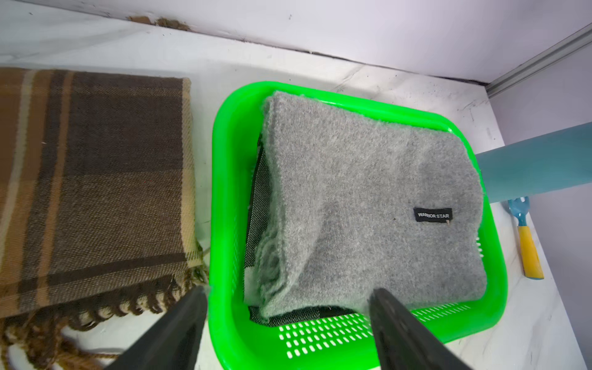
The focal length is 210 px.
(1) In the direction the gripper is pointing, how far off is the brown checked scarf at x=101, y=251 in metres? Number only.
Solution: 0.078
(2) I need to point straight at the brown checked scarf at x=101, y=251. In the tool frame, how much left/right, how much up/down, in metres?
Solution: left 0.173, down 0.048
